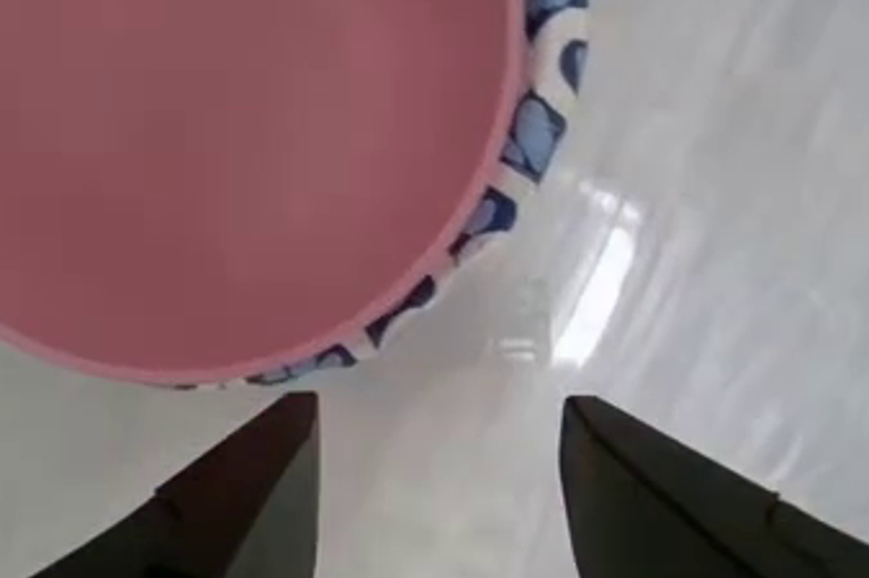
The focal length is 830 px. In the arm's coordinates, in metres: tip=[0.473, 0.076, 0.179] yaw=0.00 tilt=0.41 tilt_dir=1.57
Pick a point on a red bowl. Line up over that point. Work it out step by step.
Red bowl: pixel (170, 19)
Spot straight below the gripper: (383, 369)
Error right in the image ≈ -0.061 m
Error up in the image ≈ 0.099 m
Image right, in the arm's axes = (cos(yaw), sin(yaw)) = (cos(0.00), sin(0.00)) = (1.000, 0.000)
Image up, in the arm's axes = (-sin(yaw), cos(yaw)) = (0.000, 1.000)
Move = error right × image right + error up × image up = -0.061 × (1.000, 0.000) + 0.099 × (0.000, 1.000) = (-0.061, 0.099) m
Goal = tip + move = (0.473, 0.076) + (-0.061, 0.099) = (0.412, 0.175) m
Length of the move = √((-0.061)² + 0.099²) = 0.116 m
Lined up to begin with (within 0.02 m)? 0.116 ≥ 0.02, so no
